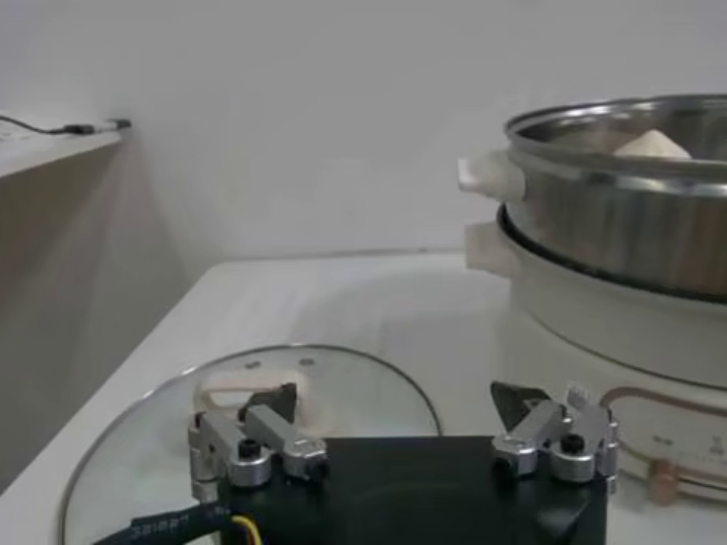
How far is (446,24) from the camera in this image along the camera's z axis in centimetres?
60.5

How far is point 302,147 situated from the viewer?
684mm

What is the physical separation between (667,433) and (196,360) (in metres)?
0.428

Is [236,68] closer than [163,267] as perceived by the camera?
Yes

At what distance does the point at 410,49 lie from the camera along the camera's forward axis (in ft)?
2.038

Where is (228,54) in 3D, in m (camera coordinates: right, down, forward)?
(-0.177, -0.287, 0.642)

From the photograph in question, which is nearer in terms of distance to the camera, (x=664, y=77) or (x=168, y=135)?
(x=664, y=77)

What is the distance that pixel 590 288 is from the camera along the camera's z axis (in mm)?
295

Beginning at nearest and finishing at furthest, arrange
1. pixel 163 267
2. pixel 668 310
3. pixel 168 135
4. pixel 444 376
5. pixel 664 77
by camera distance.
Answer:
pixel 668 310 → pixel 444 376 → pixel 664 77 → pixel 168 135 → pixel 163 267

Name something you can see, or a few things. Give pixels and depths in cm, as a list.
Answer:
- steamer wall (677, 222): 24.7 cm

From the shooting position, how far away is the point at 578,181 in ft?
0.921

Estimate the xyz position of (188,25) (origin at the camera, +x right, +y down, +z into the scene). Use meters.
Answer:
(-0.226, -0.319, 0.633)

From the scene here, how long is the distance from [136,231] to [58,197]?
0.406 feet

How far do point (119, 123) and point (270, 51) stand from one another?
0.235 metres

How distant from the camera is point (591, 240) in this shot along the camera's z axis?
0.941ft

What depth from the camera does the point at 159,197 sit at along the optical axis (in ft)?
2.390

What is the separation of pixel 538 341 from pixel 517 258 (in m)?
0.065

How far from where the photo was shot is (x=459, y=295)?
0.598m
